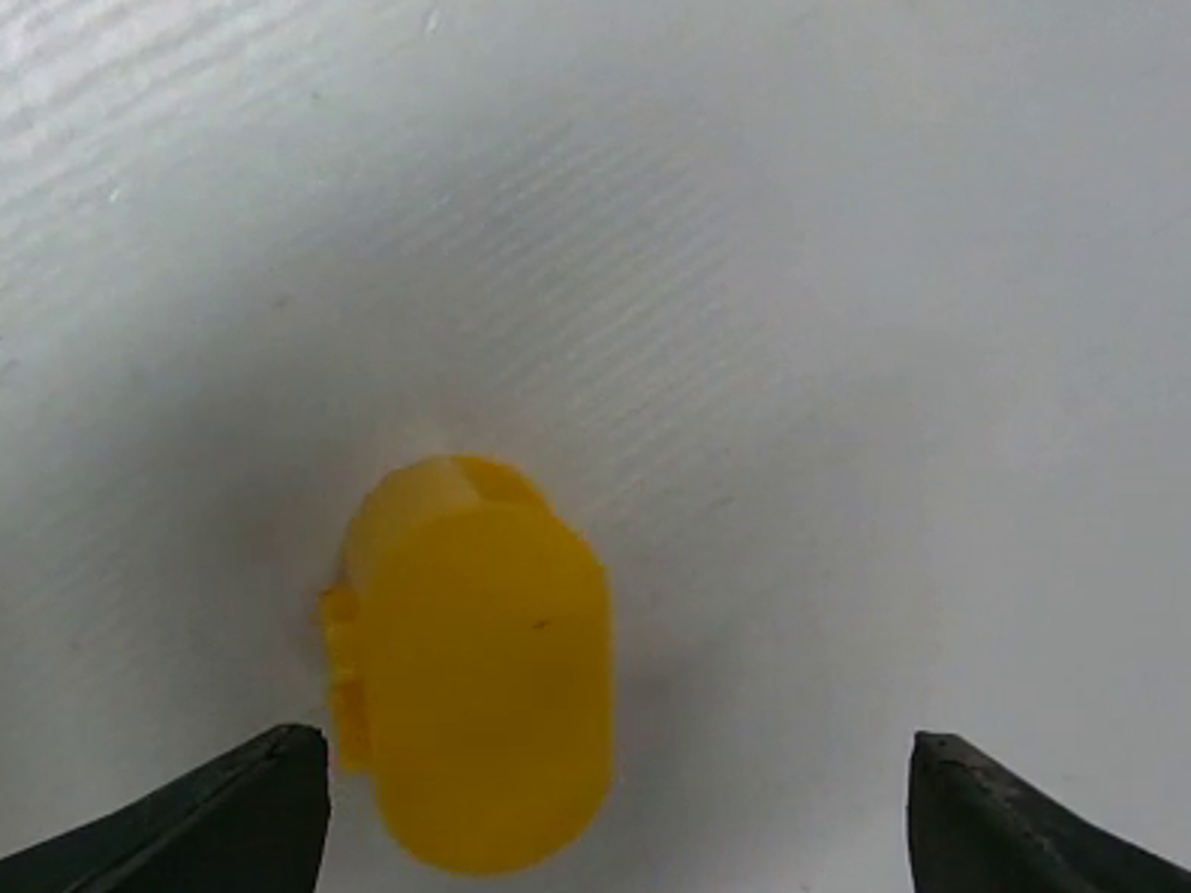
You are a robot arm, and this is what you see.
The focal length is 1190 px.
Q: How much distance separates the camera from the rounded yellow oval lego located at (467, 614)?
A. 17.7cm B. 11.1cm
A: A. 17.7cm
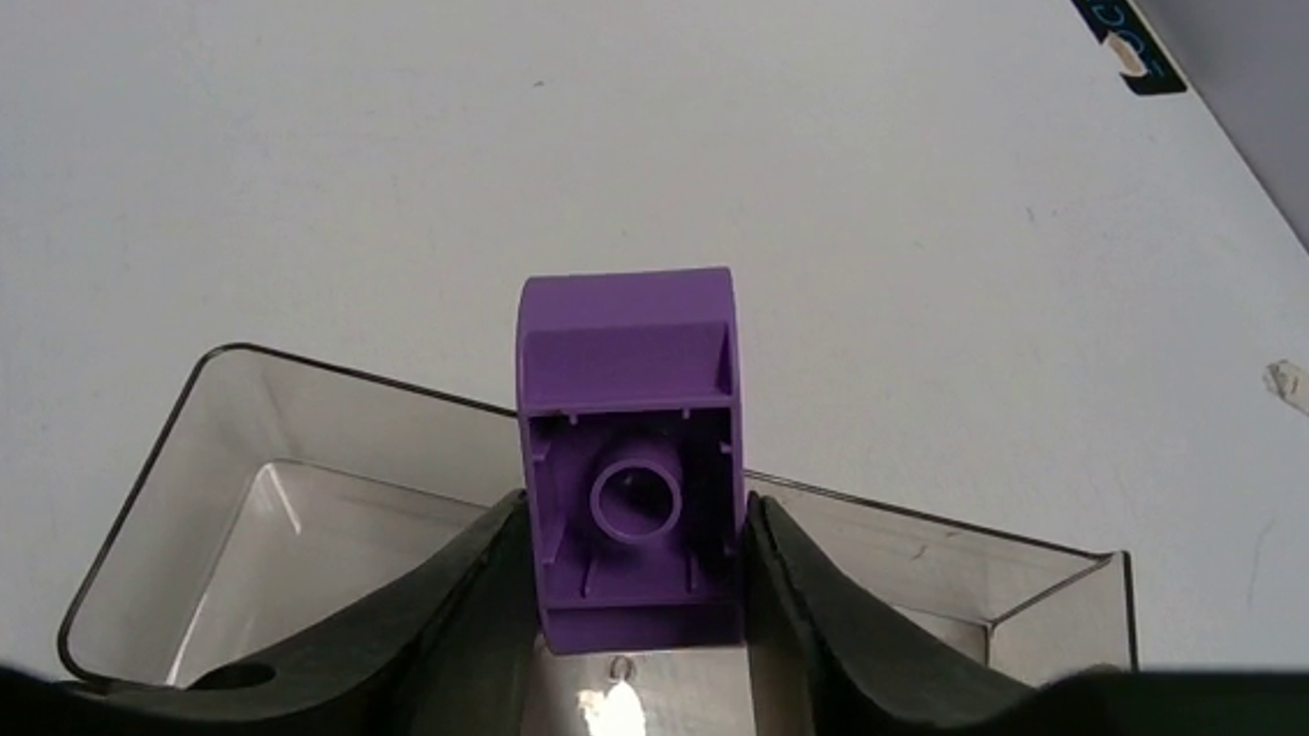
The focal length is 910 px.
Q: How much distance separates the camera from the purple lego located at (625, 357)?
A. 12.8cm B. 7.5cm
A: A. 12.8cm
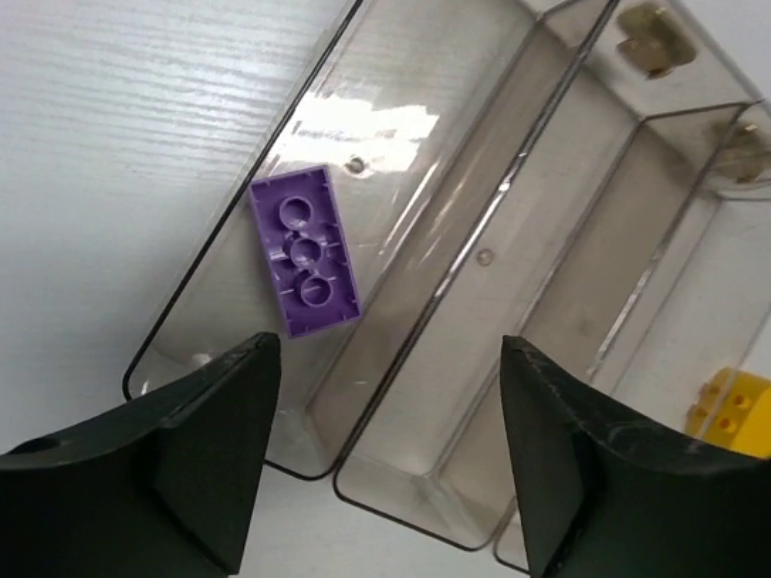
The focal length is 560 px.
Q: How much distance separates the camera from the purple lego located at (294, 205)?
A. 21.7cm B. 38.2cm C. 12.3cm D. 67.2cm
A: A. 21.7cm
